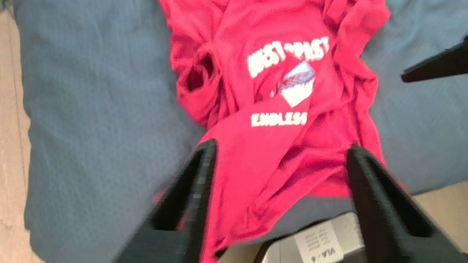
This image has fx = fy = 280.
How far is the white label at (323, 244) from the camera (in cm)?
67.2
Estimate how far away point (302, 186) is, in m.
0.326
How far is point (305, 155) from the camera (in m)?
0.326
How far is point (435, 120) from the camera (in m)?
0.407
